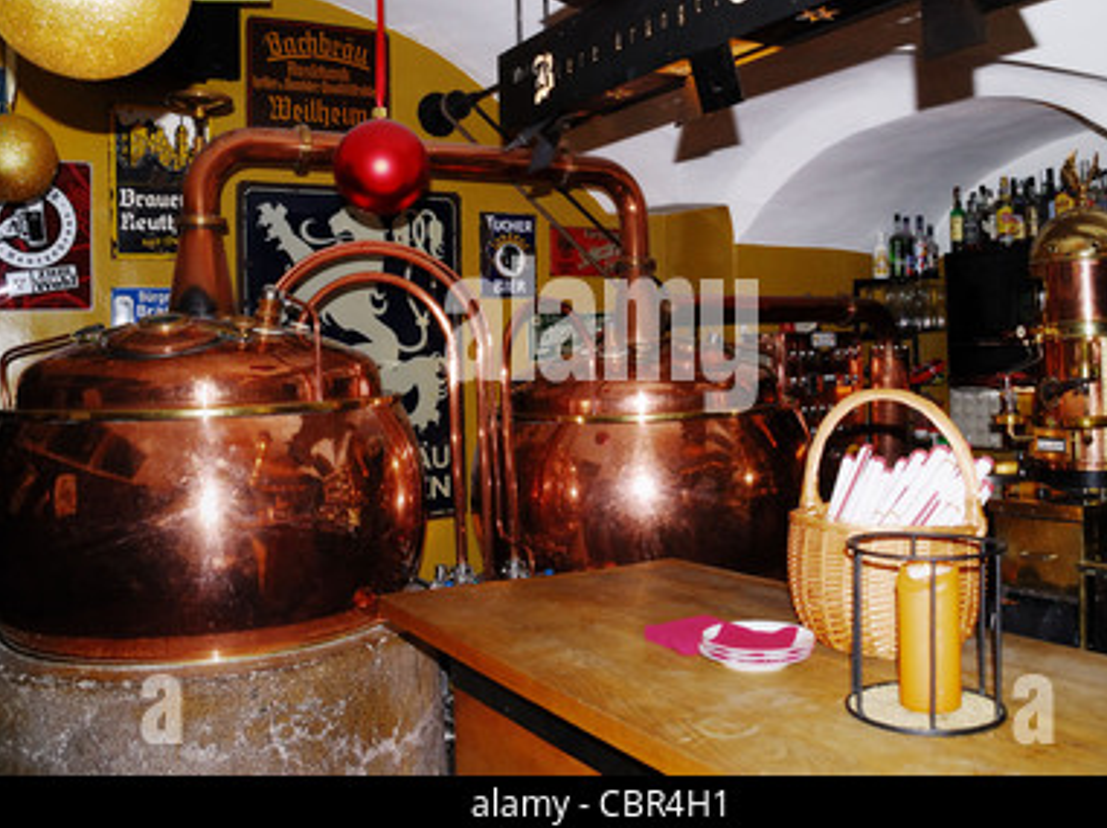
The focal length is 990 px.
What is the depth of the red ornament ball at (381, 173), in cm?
279.0
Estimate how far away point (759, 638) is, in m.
1.442
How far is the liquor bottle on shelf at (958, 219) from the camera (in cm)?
585.2
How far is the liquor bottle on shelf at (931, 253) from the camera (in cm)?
605.1
